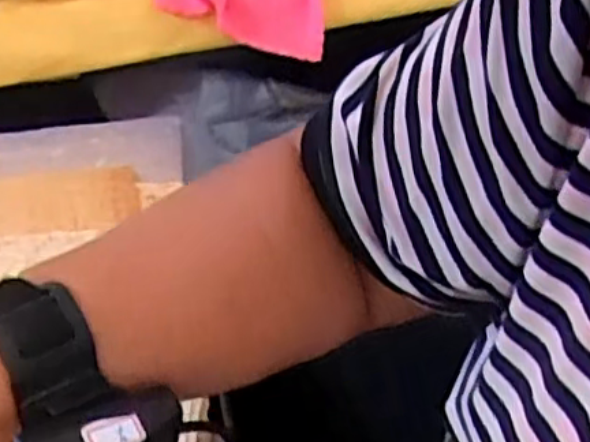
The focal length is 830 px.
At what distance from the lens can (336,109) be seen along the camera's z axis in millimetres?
372

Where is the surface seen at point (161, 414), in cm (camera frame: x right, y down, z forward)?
(-5.4, 7.9, 33.1)

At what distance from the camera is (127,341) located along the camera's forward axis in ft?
1.12

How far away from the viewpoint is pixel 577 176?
0.905ft

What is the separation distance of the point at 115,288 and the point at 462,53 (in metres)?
0.17

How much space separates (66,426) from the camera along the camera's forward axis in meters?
0.30

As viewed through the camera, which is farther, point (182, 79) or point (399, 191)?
point (182, 79)

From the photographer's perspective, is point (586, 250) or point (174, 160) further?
point (174, 160)

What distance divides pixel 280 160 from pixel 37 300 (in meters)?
0.13

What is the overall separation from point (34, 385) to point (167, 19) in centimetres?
56.4

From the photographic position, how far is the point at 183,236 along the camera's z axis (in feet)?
1.19

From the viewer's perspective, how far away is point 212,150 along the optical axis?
1236 mm

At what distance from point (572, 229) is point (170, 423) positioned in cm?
17.0

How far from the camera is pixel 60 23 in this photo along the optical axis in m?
0.82

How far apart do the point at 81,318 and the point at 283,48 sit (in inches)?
21.95

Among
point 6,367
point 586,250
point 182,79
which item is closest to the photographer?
point 586,250

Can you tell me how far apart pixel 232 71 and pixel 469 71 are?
0.98 m

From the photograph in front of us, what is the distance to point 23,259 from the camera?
0.65m

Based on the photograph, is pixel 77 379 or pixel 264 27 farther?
pixel 264 27

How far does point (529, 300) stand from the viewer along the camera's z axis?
299 millimetres

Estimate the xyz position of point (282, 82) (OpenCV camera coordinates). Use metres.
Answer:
(-0.022, -0.222, 1.340)

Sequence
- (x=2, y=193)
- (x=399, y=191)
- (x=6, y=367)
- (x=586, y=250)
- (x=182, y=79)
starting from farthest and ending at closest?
(x=182, y=79), (x=2, y=193), (x=399, y=191), (x=6, y=367), (x=586, y=250)

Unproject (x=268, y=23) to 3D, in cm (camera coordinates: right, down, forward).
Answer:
(-2.7, -19.3, 81.8)
